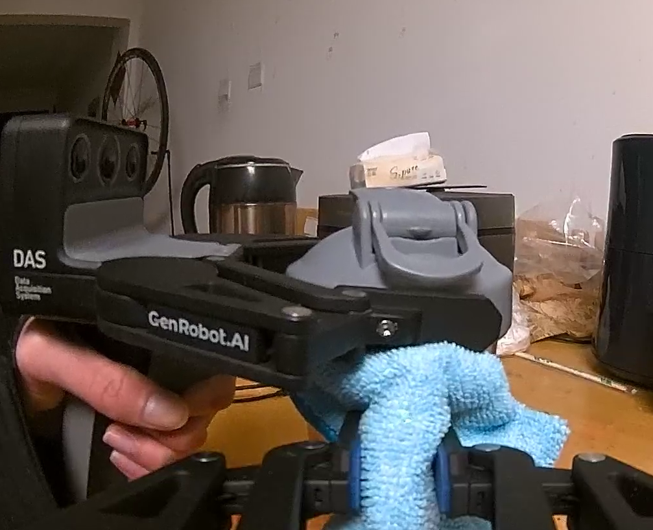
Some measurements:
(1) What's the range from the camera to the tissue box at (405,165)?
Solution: I'd estimate 662 mm.
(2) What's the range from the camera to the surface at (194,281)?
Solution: I'd estimate 135 mm.
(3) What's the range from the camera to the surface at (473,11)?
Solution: I'd estimate 1032 mm.
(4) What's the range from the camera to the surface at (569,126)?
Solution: I'd estimate 896 mm.
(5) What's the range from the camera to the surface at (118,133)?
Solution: I'd estimate 196 mm.
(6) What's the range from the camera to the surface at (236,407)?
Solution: I'd estimate 464 mm.
